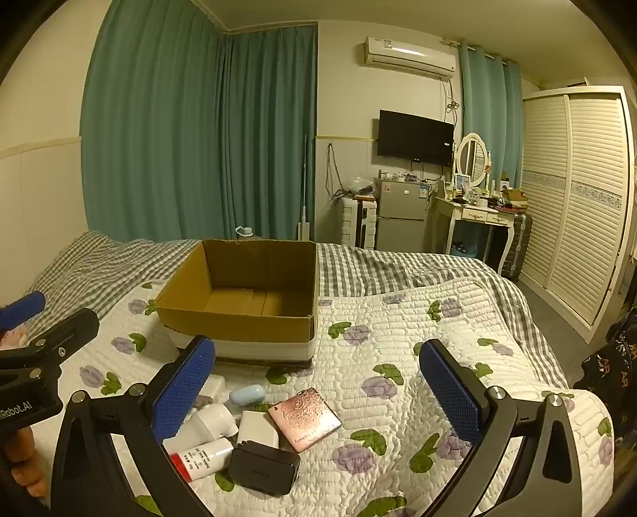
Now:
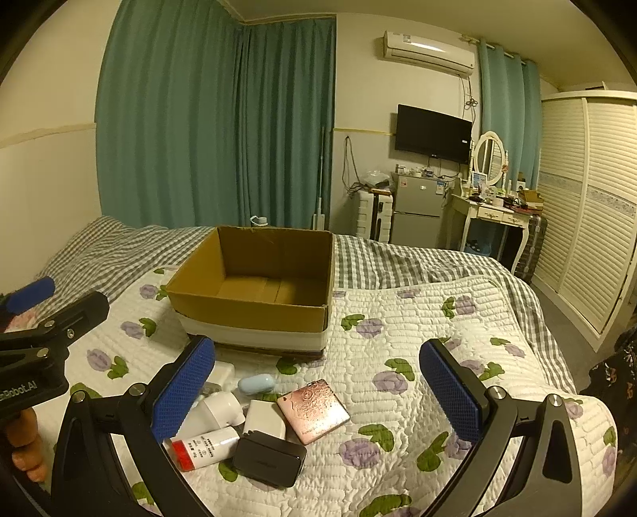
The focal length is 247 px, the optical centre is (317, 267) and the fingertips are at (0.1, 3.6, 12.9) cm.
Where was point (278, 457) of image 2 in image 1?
[272, 465]
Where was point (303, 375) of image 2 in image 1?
[293, 384]
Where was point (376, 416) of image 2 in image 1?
[367, 421]
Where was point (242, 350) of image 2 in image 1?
[232, 362]
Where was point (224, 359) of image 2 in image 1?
[214, 372]
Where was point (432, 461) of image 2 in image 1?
[424, 462]
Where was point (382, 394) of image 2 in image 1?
[372, 399]
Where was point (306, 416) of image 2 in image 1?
[297, 424]
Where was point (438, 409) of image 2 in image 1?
[428, 412]
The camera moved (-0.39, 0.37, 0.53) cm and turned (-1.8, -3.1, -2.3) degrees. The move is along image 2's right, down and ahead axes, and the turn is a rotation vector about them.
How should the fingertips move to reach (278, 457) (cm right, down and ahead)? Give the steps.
Same point in image 1: (272, 465)
Lens distortion: too large to triangulate
Depth ≈ 18.3 cm
Right of the camera ≈ -3.8 cm
Down from the camera ≈ 18.4 cm
From the fingertips = (right, down, depth) - fingertips = (-3.8, 18.4, 18.3) - (0.1, 3.6, 12.9) = (-3.9, 14.8, 5.4) cm
Between the fingers? no
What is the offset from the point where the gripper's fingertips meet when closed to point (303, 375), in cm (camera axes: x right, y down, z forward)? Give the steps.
Same point in image 1: (293, 384)
Lens distortion: small
Corrected for the turn = (293, 384) rotated by (1.8, 3.1, 2.3) degrees = (302, 373)
Parallax in y = 373 - 375 = -2 px, too small to triangulate
Depth ≈ 31.5 cm
Right of the camera ≈ -1.9 cm
Down from the camera ≈ 14.9 cm
From the fingertips = (right, down, depth) - fingertips = (-1.9, 14.9, 31.5) - (0.1, 3.6, 12.9) = (-2.0, 11.3, 18.6) cm
Between the fingers? no
